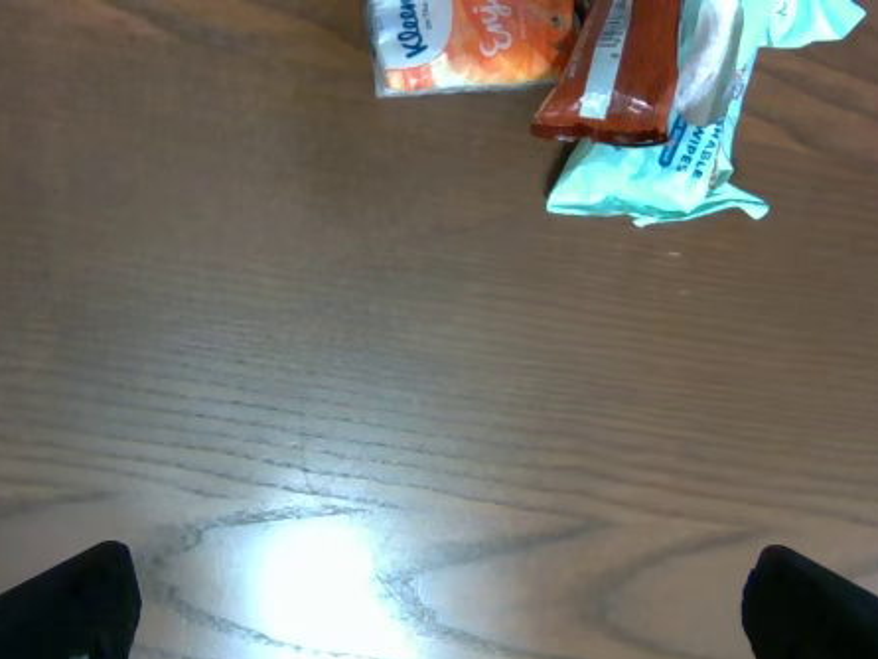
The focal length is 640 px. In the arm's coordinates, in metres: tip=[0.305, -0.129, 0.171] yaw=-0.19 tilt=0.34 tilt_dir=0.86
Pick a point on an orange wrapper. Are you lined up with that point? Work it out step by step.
Orange wrapper: pixel (456, 46)
Spot straight below the gripper: (361, 365)
Offset right in the picture: about 0.031 m
Offset up in the picture: about 0.118 m
Picture right, in the arm's axes = (cos(yaw), sin(yaw)) = (cos(-0.19), sin(-0.19)) = (0.982, -0.189)
Picture up, in the arm's axes = (-sin(yaw), cos(yaw)) = (0.189, 0.982)
Move = offset right * picture right + offset up * picture up = 0.031 * (0.982, -0.189) + 0.118 * (0.189, 0.982) = (0.053, 0.110) m
Goal = tip + move = (0.305, -0.129) + (0.053, 0.110) = (0.358, -0.019) m
Distance to move = sqrt(0.053^2 + 0.110^2) = 0.122 m
Lined up (within 0.02 m)? 0.122 >= 0.02, so no
